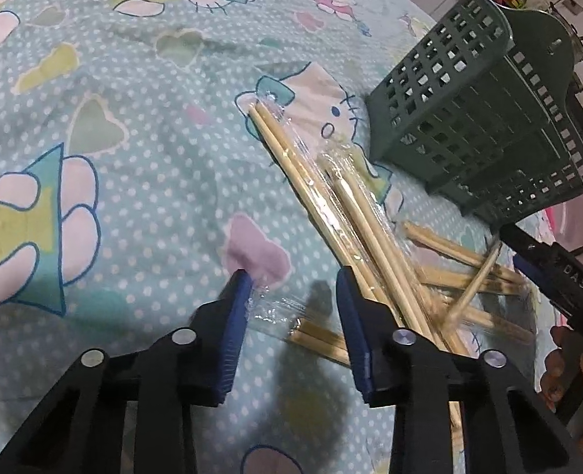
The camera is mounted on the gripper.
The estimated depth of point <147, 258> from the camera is 4 inches.
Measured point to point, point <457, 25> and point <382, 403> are 8 inches apart.
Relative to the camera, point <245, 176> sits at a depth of 5 inches.
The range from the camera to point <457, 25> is 5 inches.
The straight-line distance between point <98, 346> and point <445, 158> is 8 inches.
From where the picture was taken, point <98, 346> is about 3 inches away.
